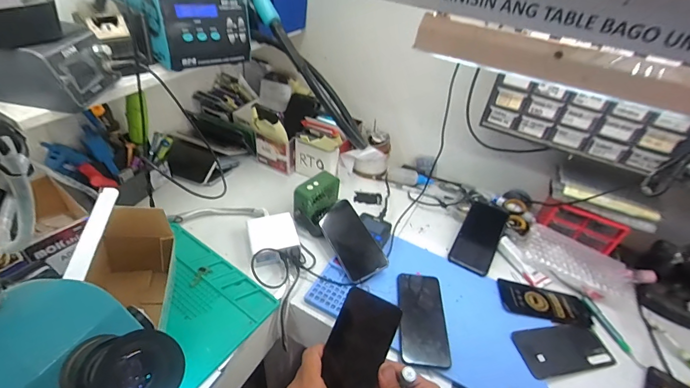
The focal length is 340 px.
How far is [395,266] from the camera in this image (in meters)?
0.63

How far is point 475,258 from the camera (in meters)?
0.83

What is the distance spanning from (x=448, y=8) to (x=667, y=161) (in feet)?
1.42

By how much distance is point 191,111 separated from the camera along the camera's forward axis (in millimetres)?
856

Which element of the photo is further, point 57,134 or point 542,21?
point 57,134

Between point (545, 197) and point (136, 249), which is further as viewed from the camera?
point (545, 197)

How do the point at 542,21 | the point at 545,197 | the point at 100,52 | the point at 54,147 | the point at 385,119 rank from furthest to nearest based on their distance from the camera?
1. the point at 385,119
2. the point at 545,197
3. the point at 54,147
4. the point at 100,52
5. the point at 542,21

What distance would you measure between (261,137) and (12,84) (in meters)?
0.44

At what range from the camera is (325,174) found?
2.291 ft

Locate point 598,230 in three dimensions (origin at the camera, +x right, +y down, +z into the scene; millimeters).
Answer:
(486, 69, 660)

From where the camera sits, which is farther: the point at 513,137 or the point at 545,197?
the point at 545,197

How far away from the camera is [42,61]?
389 millimetres

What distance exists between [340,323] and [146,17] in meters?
0.53

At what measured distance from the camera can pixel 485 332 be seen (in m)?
0.56

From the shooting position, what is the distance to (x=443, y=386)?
495 millimetres

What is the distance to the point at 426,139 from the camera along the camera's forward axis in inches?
30.88

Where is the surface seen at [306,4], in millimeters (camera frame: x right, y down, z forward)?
(-89, -439, 798)

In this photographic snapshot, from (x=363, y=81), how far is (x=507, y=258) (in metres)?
0.50

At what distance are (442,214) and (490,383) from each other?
1.186 ft

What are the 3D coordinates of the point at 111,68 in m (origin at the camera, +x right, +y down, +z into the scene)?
(-0.314, -0.168, 0.463)

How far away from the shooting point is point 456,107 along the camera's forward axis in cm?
71.3

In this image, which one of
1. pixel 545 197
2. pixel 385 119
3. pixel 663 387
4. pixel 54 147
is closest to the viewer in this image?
pixel 663 387

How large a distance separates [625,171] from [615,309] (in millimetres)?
255
